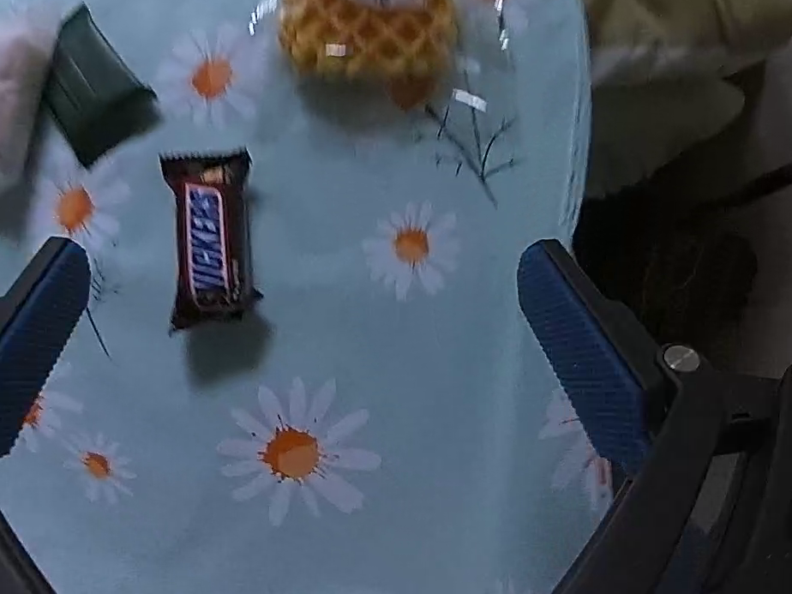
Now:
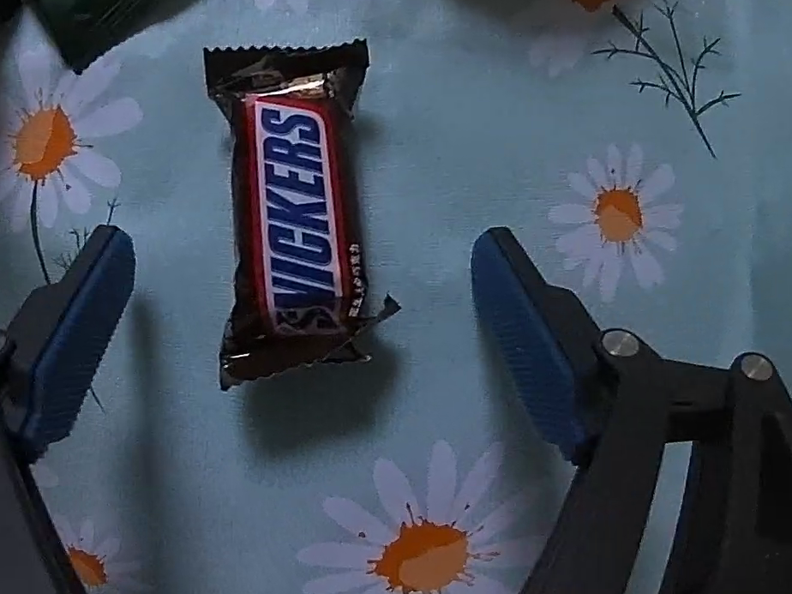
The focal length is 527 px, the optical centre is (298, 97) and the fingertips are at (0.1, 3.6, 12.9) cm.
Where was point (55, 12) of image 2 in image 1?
[71, 130]
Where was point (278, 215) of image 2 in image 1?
[196, 246]
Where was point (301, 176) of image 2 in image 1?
[208, 226]
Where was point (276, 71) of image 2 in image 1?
[200, 166]
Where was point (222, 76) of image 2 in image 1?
[170, 170]
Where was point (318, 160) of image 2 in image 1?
[218, 217]
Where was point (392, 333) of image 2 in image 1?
[264, 311]
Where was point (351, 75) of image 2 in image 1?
[240, 168]
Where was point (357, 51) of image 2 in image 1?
[243, 156]
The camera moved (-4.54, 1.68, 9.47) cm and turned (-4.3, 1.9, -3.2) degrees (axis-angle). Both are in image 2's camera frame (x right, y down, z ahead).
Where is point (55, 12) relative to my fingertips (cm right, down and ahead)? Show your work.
In image 1: (71, 130)
Lens distortion: too large to triangulate
Estimated depth ≈ 14.7 cm
Right of the camera ≈ -7.4 cm
Down from the camera ≈ -2.6 cm
From the fingertips = (right, down, depth) - fingertips = (-7.4, -2.6, 14.7) - (0.1, 3.6, 12.9) = (-7.5, -6.2, 1.8) cm
Would closing now pinch that exact spot? no
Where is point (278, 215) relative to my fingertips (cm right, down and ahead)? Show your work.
In image 1: (196, 246)
Lens distortion: too large to triangulate
Estimated depth ≈ 10.6 cm
Right of the camera = (x - centre x) × depth / focal length = (278 - 298) × 10.6 / 527 = -0.4 cm
Down from the camera = (y - centre y) × depth / focal length = (215 - 97) × 10.6 / 527 = 2.4 cm
From the fingertips = (right, down, depth) - fingertips = (-0.4, 2.4, 10.6) - (0.1, 3.6, 12.9) = (-0.5, -1.2, -2.3) cm
Would closing now pinch that exact spot? maybe
